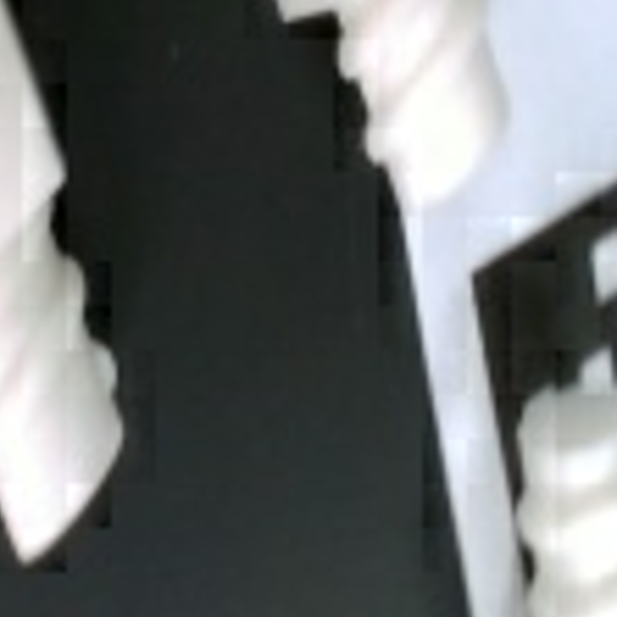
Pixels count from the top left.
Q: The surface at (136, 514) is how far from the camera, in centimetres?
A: approximately 16.2 cm
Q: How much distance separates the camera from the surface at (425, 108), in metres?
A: approximately 0.146 m
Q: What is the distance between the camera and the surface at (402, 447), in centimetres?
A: approximately 17.5 cm
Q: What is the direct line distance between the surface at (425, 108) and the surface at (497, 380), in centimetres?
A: approximately 4.5 cm
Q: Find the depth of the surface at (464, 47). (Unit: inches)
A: approximately 5.7 in
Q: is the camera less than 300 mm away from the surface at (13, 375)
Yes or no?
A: yes
